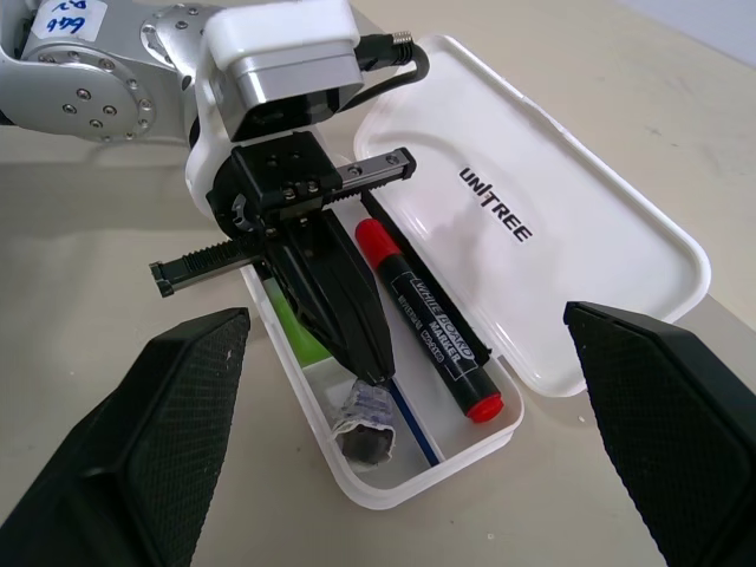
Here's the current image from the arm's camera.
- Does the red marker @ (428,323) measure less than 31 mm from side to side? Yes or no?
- Yes.
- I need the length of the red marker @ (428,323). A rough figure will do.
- 124 mm.
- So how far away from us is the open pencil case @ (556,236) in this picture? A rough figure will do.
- 209 mm.
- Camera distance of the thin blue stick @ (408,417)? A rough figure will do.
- 204 mm.
